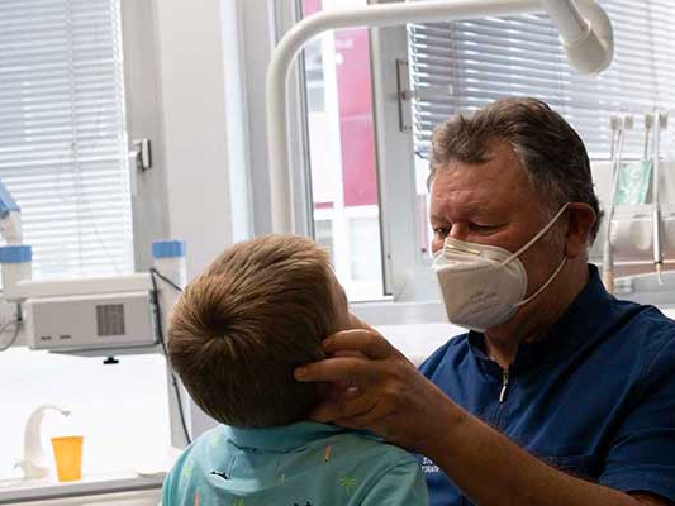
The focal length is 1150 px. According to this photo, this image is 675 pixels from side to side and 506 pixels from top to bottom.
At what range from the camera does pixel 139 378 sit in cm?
320

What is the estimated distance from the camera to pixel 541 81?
314 cm

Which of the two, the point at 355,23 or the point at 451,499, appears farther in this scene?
the point at 355,23

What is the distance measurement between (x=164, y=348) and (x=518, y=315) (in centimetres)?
97

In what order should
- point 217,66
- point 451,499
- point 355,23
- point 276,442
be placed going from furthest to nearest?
1. point 217,66
2. point 355,23
3. point 451,499
4. point 276,442

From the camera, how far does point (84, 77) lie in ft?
10.4

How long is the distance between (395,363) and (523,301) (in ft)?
1.31

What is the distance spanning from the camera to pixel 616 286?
2.86 metres

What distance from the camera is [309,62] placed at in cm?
326

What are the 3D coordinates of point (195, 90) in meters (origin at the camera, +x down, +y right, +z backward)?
(-0.42, -0.37, -2.98)

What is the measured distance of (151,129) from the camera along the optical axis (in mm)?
3114

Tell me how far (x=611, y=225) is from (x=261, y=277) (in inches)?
48.2

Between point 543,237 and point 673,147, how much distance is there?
1679 mm

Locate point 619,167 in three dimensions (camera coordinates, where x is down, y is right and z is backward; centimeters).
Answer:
(-16, 54, -219)

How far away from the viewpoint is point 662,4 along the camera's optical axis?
122 inches

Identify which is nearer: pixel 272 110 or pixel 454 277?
pixel 454 277

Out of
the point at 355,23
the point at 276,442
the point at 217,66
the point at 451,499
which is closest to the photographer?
the point at 276,442

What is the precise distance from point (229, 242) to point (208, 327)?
189 cm

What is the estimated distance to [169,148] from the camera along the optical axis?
298 cm

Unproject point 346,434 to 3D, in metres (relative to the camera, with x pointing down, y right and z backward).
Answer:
(0.18, 0.01, -1.12)

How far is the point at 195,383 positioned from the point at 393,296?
6.61 feet

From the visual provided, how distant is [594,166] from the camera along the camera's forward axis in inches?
88.1
